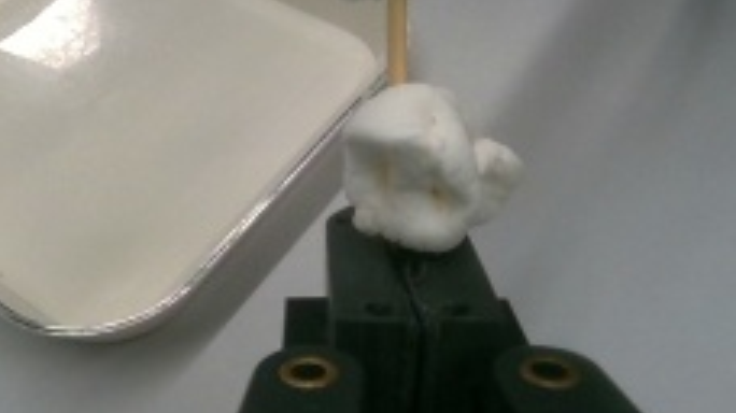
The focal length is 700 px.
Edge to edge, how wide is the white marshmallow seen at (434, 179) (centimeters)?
Approximately 2.2 cm

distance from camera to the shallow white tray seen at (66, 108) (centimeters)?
Approximately 21.5 cm

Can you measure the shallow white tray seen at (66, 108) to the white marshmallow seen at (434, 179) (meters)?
Approximately 0.156 m

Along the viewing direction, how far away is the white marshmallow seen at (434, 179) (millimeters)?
Approximately 92 mm

